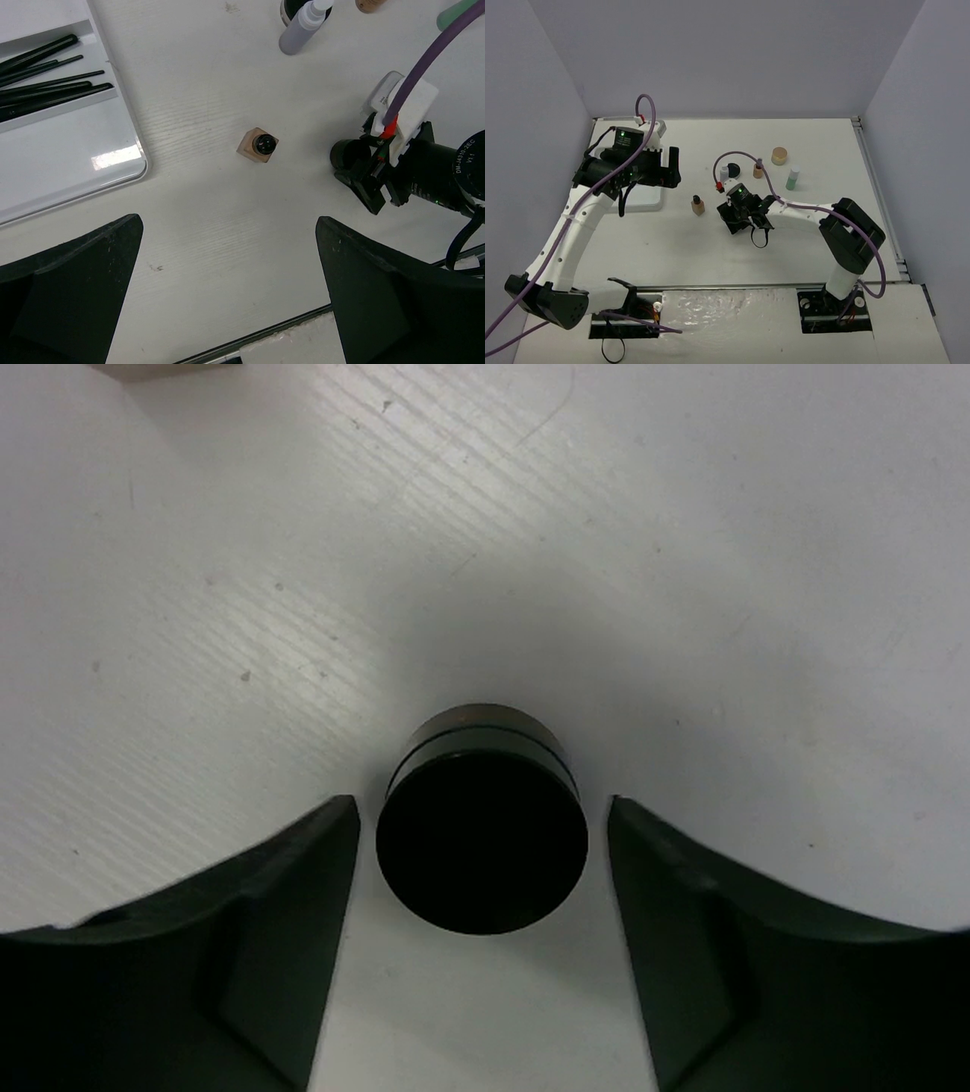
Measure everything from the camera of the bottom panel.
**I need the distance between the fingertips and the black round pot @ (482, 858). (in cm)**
2.4

